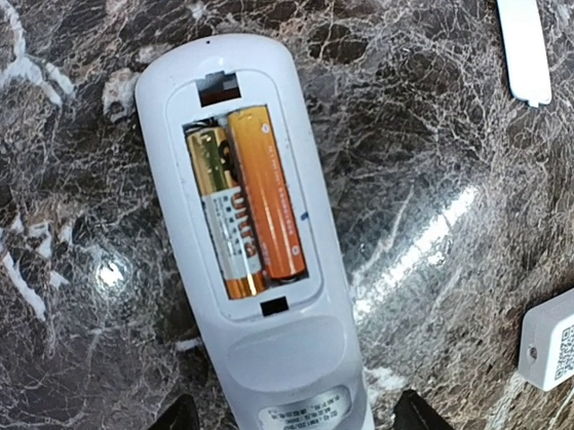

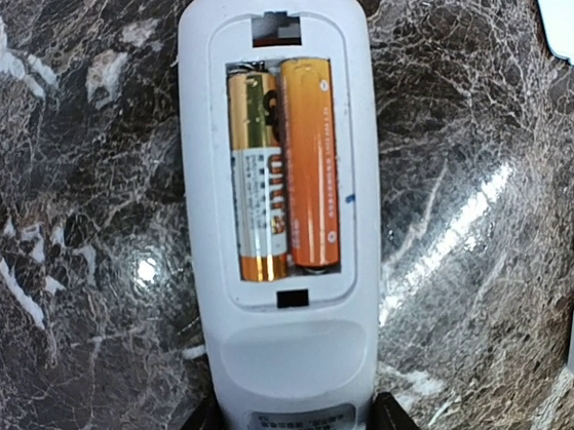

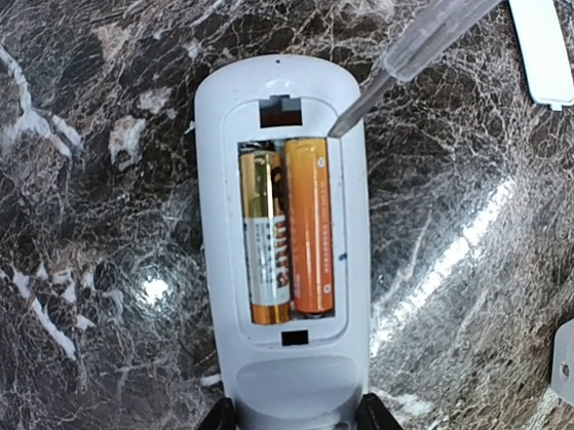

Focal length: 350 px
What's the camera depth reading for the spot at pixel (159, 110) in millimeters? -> About 100 millimetres
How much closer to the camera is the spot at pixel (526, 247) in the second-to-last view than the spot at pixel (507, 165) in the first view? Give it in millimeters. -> 21 millimetres
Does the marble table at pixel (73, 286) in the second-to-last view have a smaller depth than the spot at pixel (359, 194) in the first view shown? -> Yes
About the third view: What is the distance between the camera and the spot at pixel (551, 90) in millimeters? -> About 102 millimetres
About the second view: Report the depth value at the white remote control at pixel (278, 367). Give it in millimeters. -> About 73 millimetres
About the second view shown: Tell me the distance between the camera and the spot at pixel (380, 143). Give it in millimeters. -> About 91 millimetres
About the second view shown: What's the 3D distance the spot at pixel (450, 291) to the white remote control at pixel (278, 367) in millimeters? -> About 58 millimetres
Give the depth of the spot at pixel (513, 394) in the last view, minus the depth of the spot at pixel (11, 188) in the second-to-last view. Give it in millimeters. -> 28 millimetres
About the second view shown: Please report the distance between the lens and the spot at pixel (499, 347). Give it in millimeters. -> About 101 millimetres
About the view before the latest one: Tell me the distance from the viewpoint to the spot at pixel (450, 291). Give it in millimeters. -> About 97 millimetres
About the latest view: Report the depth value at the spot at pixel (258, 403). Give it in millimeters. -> About 85 millimetres
